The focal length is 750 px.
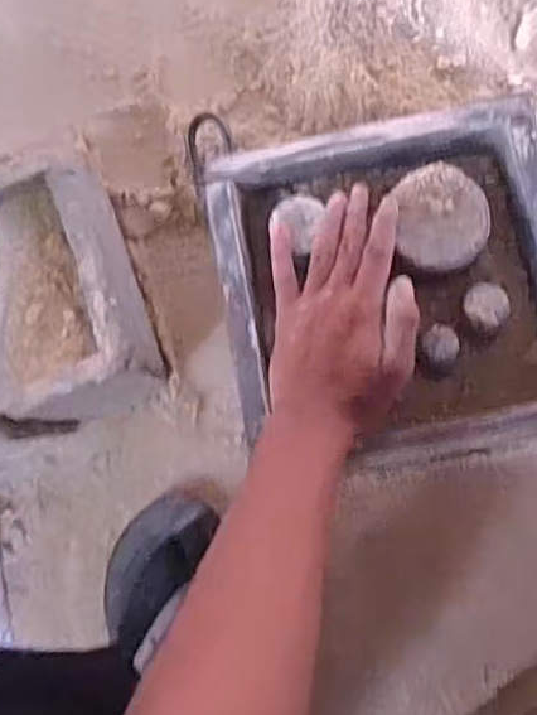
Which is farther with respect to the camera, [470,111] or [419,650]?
[419,650]

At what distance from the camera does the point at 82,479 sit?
2.145 feet

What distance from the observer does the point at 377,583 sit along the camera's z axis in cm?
61.9

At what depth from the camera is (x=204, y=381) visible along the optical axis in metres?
0.638

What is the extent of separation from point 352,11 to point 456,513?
439 mm

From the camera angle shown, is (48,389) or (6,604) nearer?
(48,389)

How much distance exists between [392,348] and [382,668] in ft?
0.950

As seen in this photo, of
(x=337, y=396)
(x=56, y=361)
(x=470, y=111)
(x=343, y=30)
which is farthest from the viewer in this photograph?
(x=343, y=30)

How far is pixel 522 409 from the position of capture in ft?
1.606

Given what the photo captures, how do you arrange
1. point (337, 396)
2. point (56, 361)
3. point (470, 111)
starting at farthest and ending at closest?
point (56, 361) > point (470, 111) > point (337, 396)

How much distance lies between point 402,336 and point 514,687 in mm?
312

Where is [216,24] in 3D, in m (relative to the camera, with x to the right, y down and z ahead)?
(-0.049, -0.312, 0.677)

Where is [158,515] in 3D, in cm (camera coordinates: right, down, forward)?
(-8.6, 12.3, 62.0)

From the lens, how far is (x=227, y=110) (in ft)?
2.185

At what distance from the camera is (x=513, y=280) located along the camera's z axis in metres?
0.547

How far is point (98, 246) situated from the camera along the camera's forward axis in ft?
1.887

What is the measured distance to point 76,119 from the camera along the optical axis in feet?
2.239

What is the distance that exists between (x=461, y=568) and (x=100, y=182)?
17.84 inches

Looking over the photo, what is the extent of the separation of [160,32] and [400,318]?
1.319 ft

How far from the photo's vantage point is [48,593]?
653mm

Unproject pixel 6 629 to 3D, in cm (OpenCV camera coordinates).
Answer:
(-20.8, 21.5, 64.3)

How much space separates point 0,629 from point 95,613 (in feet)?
0.240
